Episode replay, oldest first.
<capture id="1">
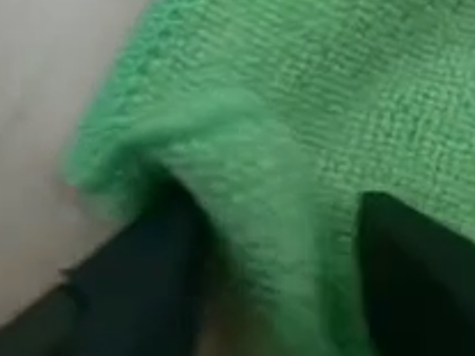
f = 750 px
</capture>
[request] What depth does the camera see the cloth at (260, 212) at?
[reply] 9.9cm
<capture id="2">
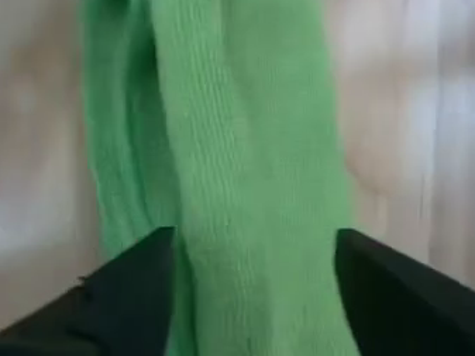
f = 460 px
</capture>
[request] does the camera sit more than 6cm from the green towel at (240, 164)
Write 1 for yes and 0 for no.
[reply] 1
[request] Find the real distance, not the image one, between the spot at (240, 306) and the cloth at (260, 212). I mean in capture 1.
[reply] 1.6cm
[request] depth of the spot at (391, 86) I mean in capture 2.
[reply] 26.8cm
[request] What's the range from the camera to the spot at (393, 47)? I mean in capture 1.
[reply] 11.1cm
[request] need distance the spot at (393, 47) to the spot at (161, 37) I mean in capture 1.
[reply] 3.5cm
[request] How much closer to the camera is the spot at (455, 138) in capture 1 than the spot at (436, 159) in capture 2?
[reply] 18.2cm
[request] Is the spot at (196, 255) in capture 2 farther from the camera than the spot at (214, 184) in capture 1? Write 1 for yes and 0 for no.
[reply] 1
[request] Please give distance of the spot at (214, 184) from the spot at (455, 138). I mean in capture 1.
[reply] 4.0cm
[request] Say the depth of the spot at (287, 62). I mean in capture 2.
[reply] 17.8cm
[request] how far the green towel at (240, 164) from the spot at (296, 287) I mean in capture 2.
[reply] 5.2cm
